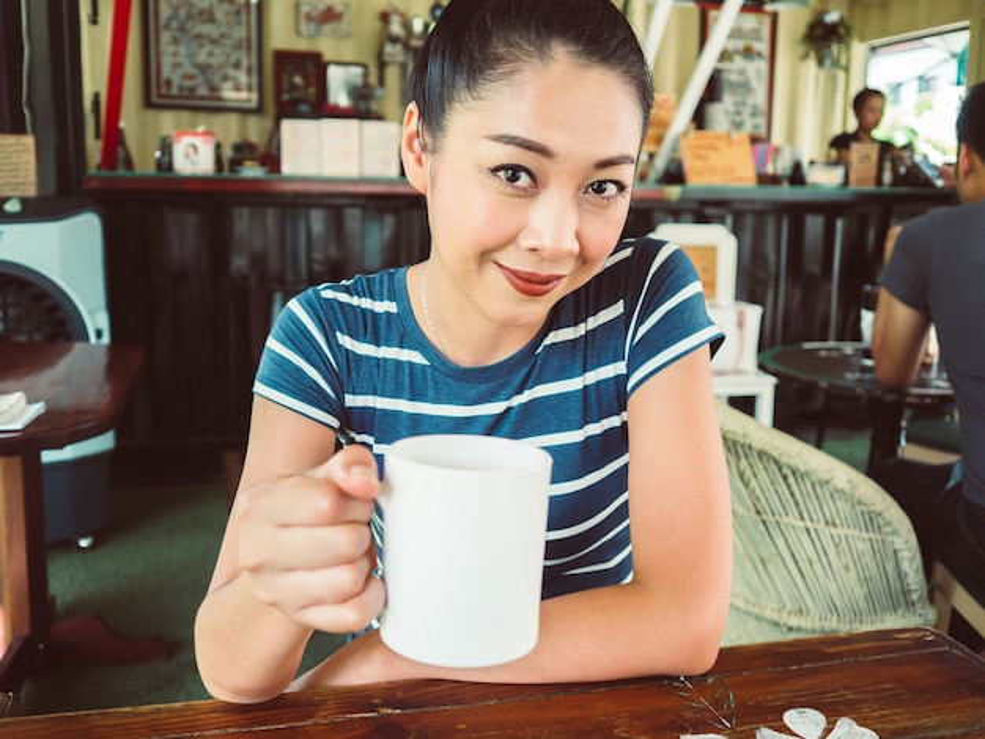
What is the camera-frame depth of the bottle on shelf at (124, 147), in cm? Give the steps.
Opposite edges: (121, 122), (121, 170)
Physical size across the view: about 21.2 cm
Size in pixels = 170 - 122 = 48 px
Focal length: about 910 px
Depth = focal length * physical size / size in pixels = 910 * 21.2 / 48 = 401.9 cm
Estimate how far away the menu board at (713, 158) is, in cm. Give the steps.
Opposite edges: (681, 158), (753, 158)
Physical size across the view: about 32.8 cm
Size in pixels = 753 - 681 = 72 px
Depth = focal length * physical size / size in pixels = 910 * 32.8 / 72 = 414.6 cm
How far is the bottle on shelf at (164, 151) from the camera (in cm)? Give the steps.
Opposite edges: (162, 135), (163, 172)
Physical size across the view: about 16.3 cm
Size in pixels = sqrt((163 - 162)^2 + (172 - 135)^2) = 37 px
Depth = focal length * physical size / size in pixels = 910 * 16.3 / 37 = 400.9 cm
